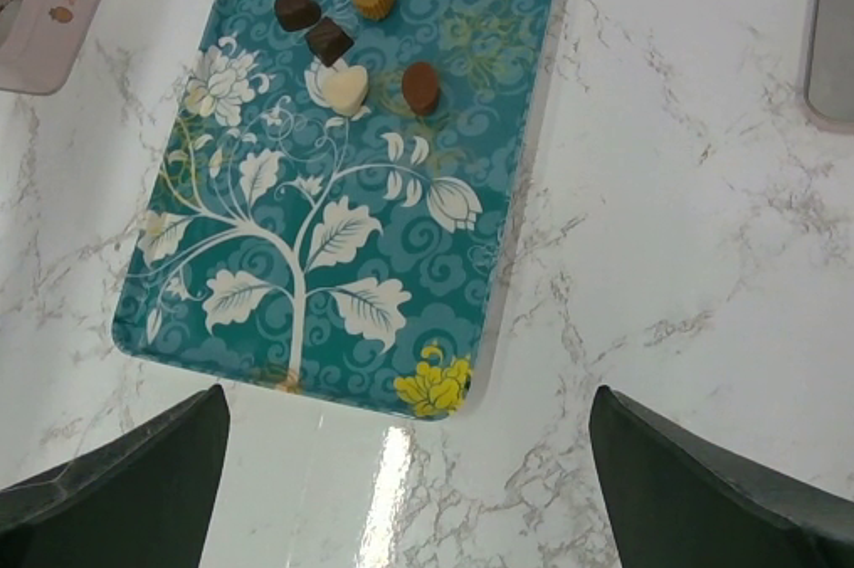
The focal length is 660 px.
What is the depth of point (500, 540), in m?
0.369
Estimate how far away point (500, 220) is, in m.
0.410
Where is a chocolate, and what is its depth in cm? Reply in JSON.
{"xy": [295, 10], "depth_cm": 48.2}
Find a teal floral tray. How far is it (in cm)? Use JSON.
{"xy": [318, 247], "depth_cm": 44.3}
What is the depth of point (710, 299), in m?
0.366
